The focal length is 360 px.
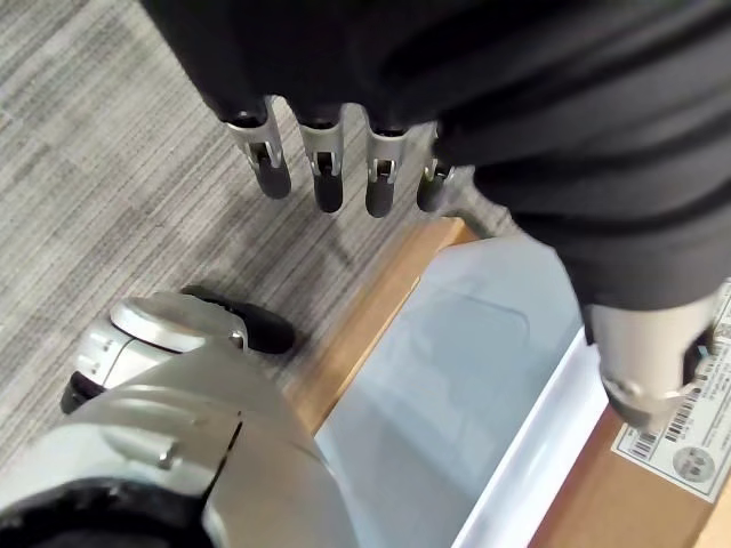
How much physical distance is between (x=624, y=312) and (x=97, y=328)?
0.286 meters

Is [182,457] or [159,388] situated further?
[159,388]

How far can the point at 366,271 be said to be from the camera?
62.9 cm

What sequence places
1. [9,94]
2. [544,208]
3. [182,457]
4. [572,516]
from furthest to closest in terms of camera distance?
[9,94] > [572,516] > [182,457] > [544,208]

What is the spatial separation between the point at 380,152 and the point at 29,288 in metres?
0.613

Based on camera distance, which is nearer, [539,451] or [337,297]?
[539,451]

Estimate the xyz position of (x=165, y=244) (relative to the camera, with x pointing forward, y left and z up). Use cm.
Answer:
(55.2, 32.0, 7.7)

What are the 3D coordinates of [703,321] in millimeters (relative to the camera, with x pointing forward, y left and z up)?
(70, -65, -5)

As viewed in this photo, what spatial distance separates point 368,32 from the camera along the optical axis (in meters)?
0.056

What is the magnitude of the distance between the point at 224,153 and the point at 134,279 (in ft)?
0.777

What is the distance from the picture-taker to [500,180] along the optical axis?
0.068 meters

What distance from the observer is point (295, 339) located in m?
0.592

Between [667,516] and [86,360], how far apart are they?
1.127 ft

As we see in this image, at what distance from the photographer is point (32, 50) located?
0.498 metres

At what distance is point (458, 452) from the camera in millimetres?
255

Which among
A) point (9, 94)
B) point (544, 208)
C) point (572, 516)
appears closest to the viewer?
point (544, 208)

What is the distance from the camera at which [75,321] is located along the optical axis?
53.2cm

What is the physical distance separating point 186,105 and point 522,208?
0.626 m

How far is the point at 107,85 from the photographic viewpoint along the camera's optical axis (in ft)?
1.708

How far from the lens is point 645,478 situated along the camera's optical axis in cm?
19.3

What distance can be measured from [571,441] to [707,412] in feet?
0.230

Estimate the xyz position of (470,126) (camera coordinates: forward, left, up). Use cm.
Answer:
(6.1, -1.7, 2.9)

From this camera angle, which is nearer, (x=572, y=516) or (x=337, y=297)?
(x=572, y=516)
